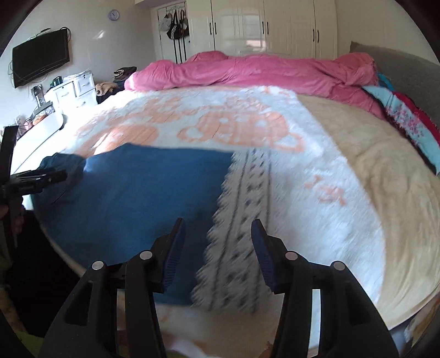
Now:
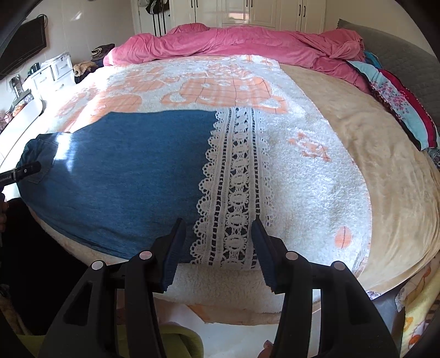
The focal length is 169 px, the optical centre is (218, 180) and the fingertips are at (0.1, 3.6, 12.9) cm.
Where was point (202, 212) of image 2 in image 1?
[207, 260]
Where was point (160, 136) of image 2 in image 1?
[174, 176]
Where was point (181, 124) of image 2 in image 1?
[197, 164]
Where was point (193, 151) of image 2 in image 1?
[206, 195]
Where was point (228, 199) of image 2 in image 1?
[236, 248]
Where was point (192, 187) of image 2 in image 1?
[202, 233]
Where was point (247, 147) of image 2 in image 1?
[261, 193]
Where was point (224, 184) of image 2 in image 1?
[233, 231]
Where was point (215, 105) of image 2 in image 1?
[232, 144]
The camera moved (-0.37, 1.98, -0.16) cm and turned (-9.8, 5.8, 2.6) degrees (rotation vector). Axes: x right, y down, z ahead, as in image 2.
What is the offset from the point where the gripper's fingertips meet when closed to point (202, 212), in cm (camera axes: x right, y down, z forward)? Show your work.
Same point in image 1: (207, 260)
Lens distortion: too large to triangulate
Depth by eye ≈ 14.2 cm
Right of the camera = (x - centre x) · depth / focal length = (202 - 218) · 14.2 / 169 = -1.3 cm
Down from the camera = (y - centre y) · depth / focal length = (212 - 180) · 14.2 / 169 = 2.7 cm
From the fingertips = (right, down, depth) - fingertips = (-1.3, 2.7, 14.2) - (0.1, 3.6, 12.9) = (-1.4, -0.9, 1.3) cm
If I closed now, would that point be between the fingertips? maybe
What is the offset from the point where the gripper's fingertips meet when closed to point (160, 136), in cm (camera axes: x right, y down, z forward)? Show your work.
Same point in image 1: (174, 176)
Lens distortion: too large to triangulate
Depth by eye ≈ 20.9 cm
Right of the camera ≈ -7.7 cm
Down from the camera ≈ -5.9 cm
From the fingertips = (right, down, depth) - fingertips = (-7.7, -5.9, 20.9) - (0.1, 3.6, 12.9) = (-7.8, -9.5, 8.0) cm
If I closed now, would that point be between the fingertips? no
